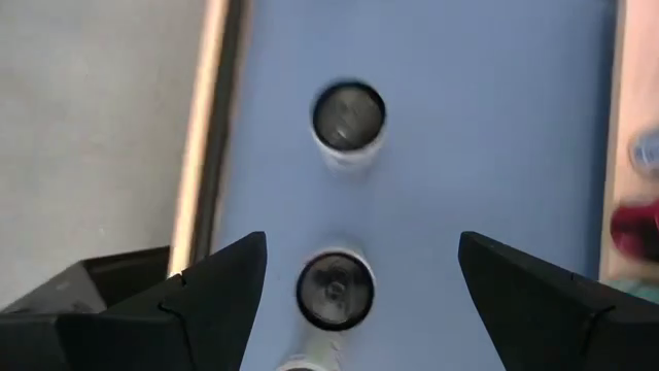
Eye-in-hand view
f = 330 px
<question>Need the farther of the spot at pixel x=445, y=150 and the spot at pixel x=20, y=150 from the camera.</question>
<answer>the spot at pixel x=20, y=150</answer>
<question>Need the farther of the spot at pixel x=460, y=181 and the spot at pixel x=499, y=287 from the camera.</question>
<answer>the spot at pixel x=460, y=181</answer>
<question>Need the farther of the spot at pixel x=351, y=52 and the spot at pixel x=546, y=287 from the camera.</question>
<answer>the spot at pixel x=351, y=52</answer>
